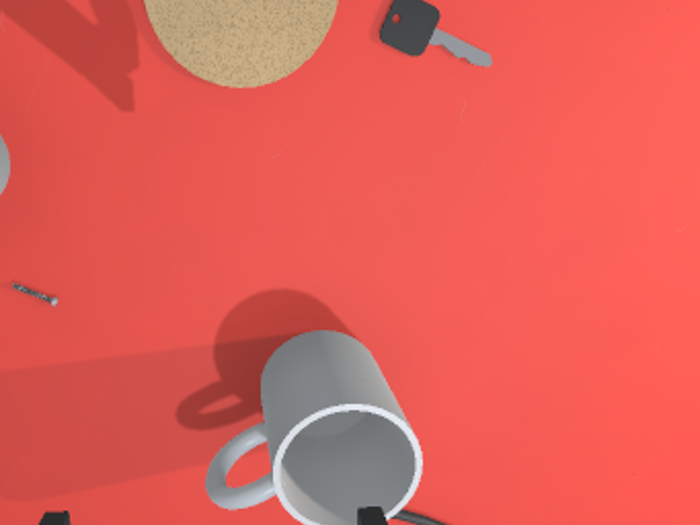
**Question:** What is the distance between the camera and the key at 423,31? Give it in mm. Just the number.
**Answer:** 332

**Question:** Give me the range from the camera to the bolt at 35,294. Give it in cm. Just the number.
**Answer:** 32.9

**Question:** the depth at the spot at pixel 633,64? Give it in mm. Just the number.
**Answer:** 359

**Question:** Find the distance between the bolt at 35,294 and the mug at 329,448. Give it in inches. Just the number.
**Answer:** 6.8

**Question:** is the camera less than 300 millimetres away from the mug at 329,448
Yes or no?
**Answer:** No.

